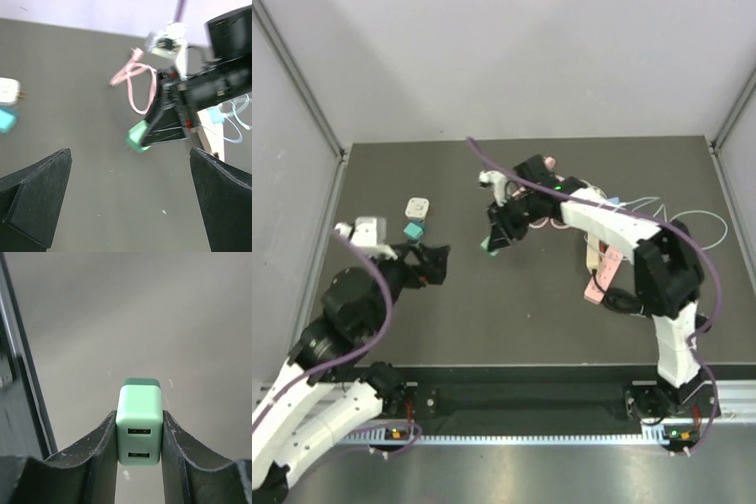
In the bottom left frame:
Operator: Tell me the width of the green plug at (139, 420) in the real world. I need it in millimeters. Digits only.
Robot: 26
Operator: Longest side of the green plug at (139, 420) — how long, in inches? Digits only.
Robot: 2.2
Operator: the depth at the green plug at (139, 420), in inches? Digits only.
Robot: 4.7
